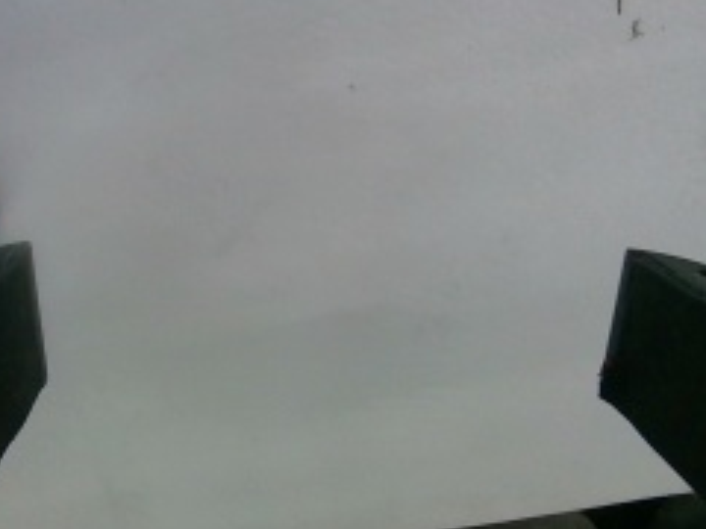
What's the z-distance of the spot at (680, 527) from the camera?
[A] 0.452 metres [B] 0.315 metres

A

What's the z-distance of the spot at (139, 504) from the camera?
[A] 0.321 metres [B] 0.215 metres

B

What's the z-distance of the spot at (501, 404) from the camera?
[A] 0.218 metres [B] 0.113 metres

A

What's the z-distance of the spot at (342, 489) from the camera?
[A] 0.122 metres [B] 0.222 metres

B

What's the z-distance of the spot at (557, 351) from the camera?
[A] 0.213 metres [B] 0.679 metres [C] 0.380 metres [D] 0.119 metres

A

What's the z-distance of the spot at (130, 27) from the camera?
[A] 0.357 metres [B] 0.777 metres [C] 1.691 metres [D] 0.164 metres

D

